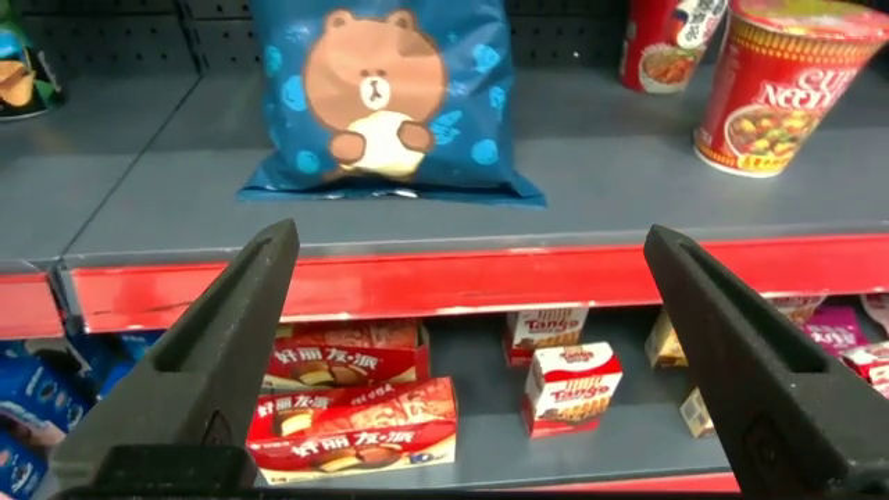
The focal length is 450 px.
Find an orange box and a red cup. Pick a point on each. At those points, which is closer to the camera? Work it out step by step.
Orange box: at (575, 374), depth: about 54.7 cm
Red cup: at (671, 27), depth: about 40.9 cm
Comparison: 40.9 < 54.7
Answer: red cup
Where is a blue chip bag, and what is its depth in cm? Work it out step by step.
Position in the image: (391, 71)
Edge pixels: (264, 96), (508, 102)
Span in pixels = sqrt((508 - 264)^2 + (102 - 96)^2) = 244 px
Physical span: about 15.9 cm
Distance = focal length * physical span / span in pixels = 450 * 15.9 / 244 = 29.3 cm
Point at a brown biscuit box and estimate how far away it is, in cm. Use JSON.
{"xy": [343, 431], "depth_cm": 51.2}
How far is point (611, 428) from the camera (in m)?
0.63
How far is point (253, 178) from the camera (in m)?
0.32
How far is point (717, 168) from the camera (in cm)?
35.1
